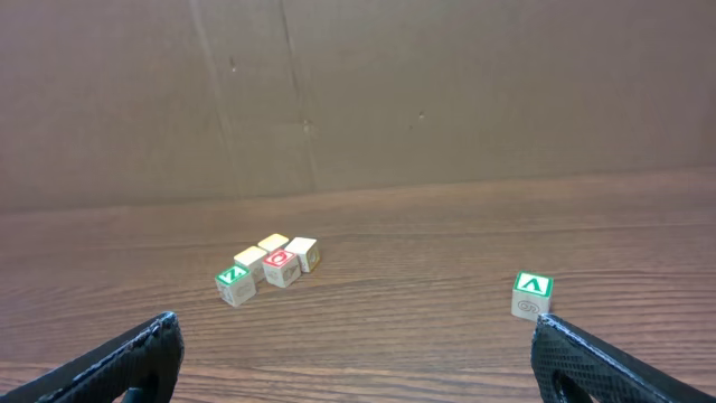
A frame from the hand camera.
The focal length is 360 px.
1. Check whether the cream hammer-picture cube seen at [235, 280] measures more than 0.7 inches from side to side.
Yep.
